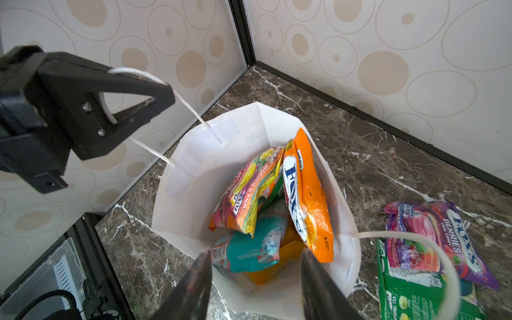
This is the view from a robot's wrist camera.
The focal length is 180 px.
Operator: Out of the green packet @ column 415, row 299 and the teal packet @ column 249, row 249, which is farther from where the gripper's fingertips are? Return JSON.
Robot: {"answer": "green packet"}
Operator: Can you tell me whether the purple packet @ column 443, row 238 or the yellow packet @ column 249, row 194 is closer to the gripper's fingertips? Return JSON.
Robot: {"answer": "yellow packet"}
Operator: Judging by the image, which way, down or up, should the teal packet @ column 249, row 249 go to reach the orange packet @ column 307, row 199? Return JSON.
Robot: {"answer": "up"}
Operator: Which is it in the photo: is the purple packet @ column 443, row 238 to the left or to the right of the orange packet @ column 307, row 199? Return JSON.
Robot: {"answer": "right"}
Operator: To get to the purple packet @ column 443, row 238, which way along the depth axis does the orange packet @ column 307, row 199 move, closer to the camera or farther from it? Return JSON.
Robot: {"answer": "farther"}
